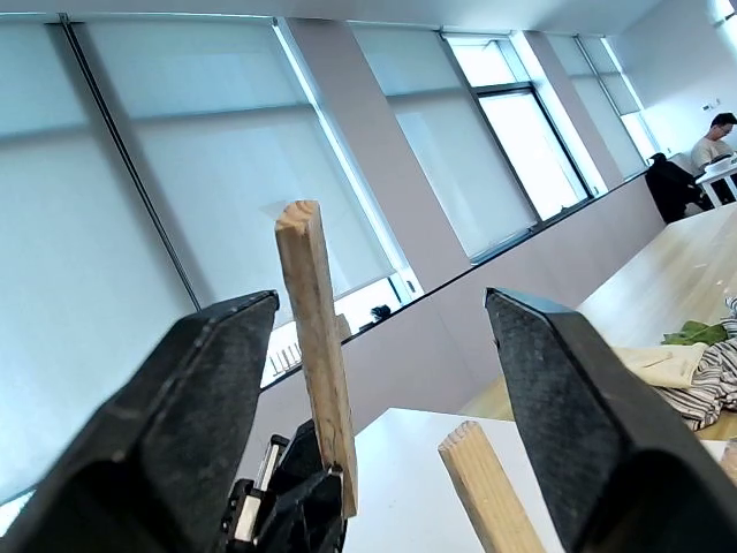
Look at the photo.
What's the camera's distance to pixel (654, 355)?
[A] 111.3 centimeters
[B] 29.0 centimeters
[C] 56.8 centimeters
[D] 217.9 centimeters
C
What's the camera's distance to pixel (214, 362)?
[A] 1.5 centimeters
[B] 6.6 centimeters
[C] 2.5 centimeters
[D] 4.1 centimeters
B
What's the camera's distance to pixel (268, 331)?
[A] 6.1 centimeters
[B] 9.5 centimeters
B
